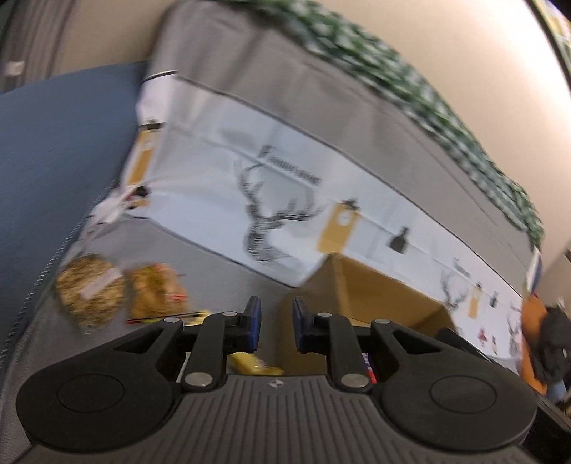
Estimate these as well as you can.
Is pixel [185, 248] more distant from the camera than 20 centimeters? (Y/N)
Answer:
Y
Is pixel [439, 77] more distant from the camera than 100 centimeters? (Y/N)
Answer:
N
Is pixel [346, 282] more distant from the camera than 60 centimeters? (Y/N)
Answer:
N
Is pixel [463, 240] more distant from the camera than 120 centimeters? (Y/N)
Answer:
N
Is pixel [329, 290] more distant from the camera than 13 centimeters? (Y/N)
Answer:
Y
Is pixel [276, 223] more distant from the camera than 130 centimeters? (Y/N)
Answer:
N
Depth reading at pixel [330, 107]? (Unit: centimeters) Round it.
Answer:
Approximately 46 centimeters.
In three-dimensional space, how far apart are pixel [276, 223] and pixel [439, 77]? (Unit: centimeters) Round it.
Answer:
Roughly 65 centimeters in a straight line.
